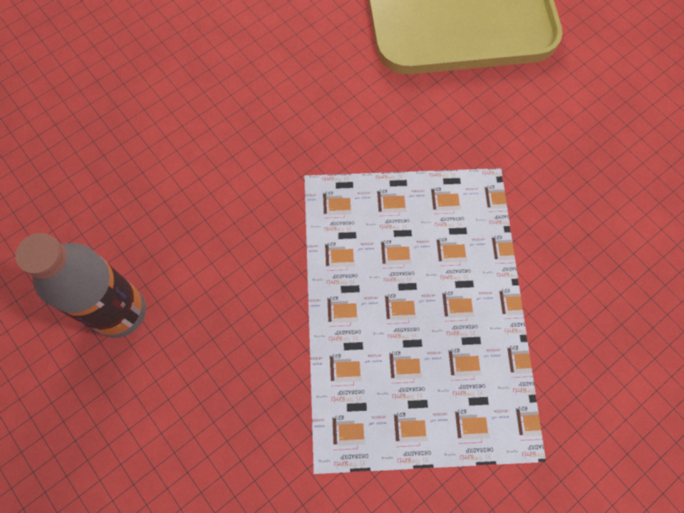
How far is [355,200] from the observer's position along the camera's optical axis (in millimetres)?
621

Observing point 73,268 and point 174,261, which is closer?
point 73,268

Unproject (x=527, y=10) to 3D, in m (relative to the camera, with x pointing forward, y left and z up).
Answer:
(0.703, -0.219, 0.291)

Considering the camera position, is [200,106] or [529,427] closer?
[529,427]

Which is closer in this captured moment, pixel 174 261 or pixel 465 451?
pixel 465 451

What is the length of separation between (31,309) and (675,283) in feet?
2.089

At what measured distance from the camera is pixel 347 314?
58.1cm

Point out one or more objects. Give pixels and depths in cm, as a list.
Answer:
- bottle (81, 285): 45.2 cm

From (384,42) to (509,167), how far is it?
0.205 m

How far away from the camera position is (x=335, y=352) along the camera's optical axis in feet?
1.865

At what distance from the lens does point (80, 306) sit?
18.32 inches

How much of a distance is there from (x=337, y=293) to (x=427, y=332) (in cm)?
9.6

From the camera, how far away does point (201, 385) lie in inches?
21.92

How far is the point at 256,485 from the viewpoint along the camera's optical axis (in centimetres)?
52.9

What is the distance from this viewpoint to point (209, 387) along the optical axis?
21.90 inches

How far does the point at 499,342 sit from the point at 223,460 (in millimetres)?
281

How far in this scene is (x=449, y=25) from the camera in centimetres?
69.4

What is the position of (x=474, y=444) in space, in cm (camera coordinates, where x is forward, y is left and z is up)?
(54.3, -12.1, -17.1)
